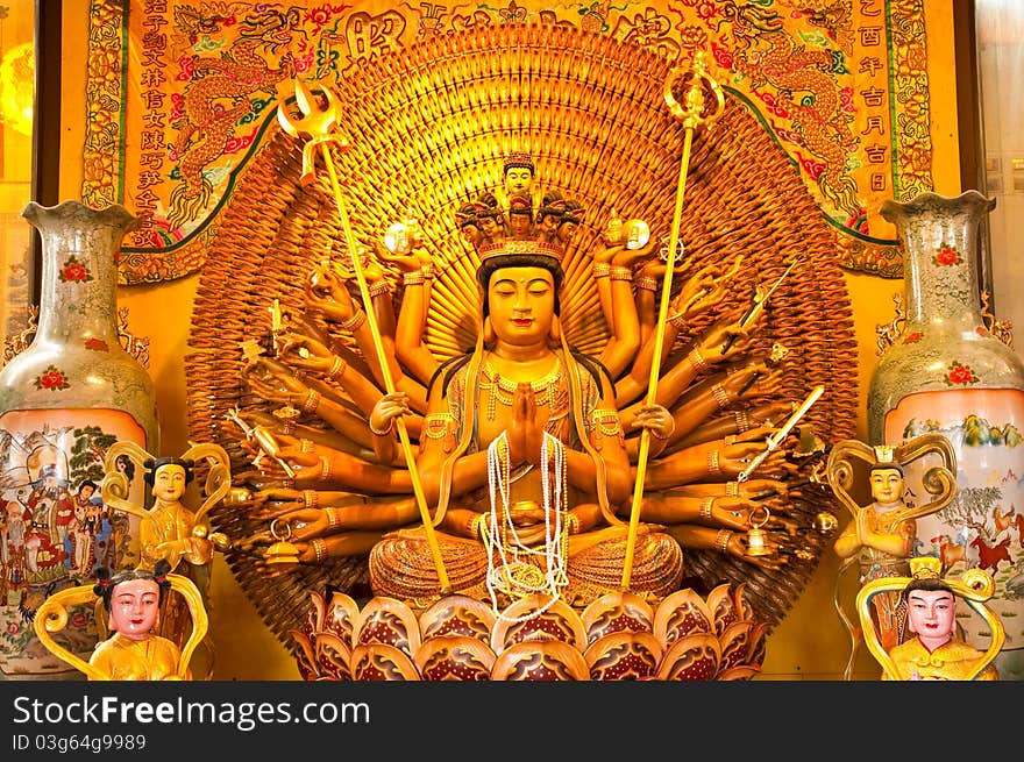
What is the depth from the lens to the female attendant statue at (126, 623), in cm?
348.6
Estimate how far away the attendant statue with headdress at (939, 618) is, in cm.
341.2
